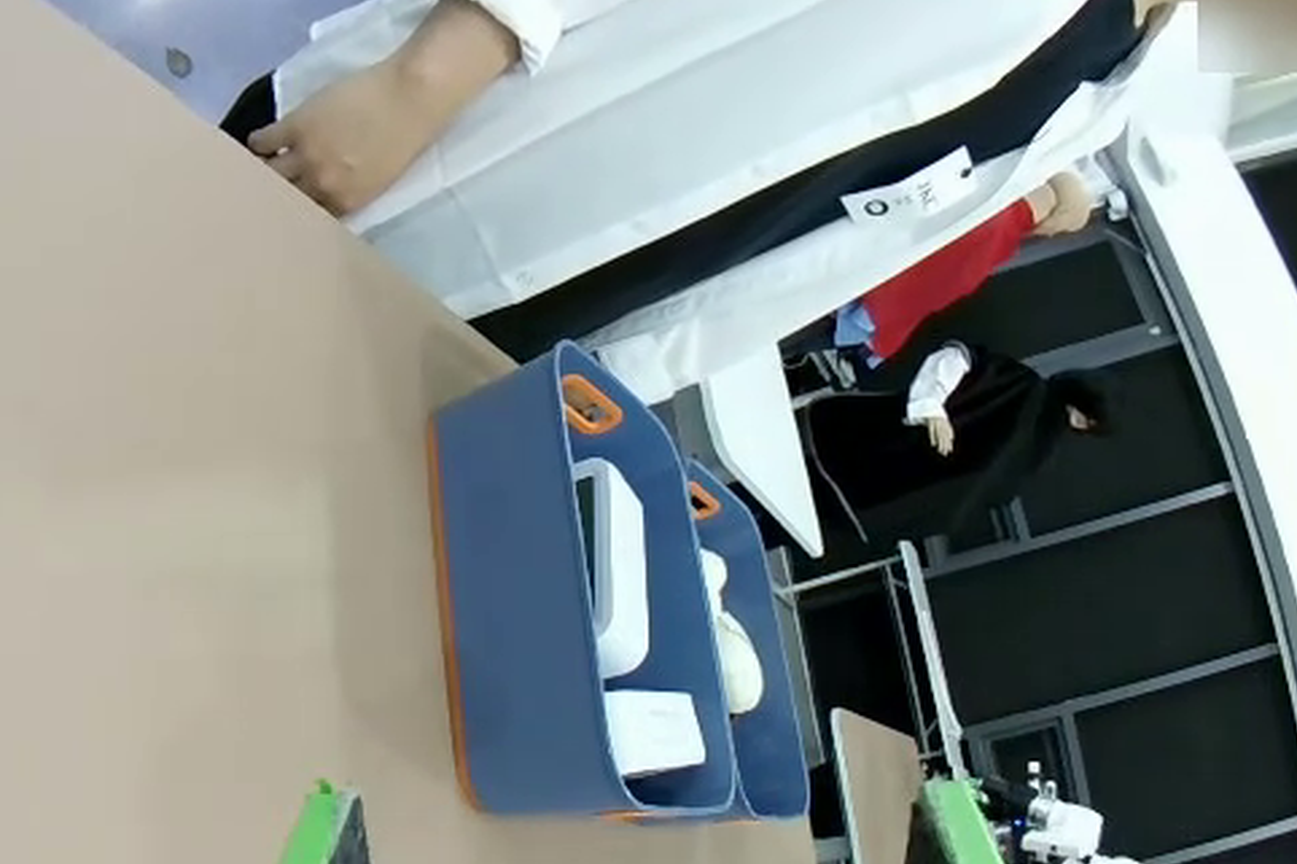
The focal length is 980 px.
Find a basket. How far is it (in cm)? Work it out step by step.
Pixel: (517, 582)
Edge pixels: (534, 360), (604, 813)
Size in pixels = sqrt((604 - 534)**2 + (813 - 360)**2) = 458 px
Physical size ~ 25.4 cm
Depth = focal length * physical size / size in pixels = 980 * 25.4 / 458 = 54.3 cm
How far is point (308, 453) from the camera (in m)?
0.472
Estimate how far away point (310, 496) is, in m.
0.465
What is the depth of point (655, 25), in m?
0.578
